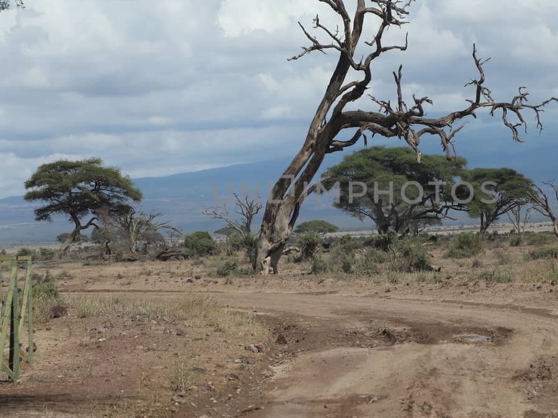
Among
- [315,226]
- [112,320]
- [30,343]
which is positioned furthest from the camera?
[315,226]

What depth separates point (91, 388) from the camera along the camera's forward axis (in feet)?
35.6

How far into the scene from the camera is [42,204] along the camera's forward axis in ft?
212

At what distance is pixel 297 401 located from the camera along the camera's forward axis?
1034 cm

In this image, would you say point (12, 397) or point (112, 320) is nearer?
point (12, 397)

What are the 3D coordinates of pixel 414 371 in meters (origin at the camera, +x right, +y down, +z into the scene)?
(1.85, 2.22, 11.67)

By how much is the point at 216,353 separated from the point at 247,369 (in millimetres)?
1031

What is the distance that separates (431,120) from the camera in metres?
27.6

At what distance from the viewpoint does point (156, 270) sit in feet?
125

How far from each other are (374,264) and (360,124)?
4920 mm

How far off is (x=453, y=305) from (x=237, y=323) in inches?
223

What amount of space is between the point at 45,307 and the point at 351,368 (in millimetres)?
8148

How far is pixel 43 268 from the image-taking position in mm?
43835

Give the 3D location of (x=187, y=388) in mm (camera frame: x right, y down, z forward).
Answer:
(-1131, 2247, 10966)

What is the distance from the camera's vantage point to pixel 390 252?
3181 cm

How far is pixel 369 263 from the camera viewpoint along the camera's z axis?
3009 cm

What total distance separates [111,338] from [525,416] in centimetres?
773

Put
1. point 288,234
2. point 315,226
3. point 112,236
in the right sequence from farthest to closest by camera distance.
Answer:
1. point 315,226
2. point 112,236
3. point 288,234

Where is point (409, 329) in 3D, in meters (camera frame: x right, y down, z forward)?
(2.45, 2.25, 16.04)

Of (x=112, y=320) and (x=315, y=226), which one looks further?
(x=315, y=226)

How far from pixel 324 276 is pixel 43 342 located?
14.7 m

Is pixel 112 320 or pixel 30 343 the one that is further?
pixel 112 320

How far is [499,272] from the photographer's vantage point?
25126mm
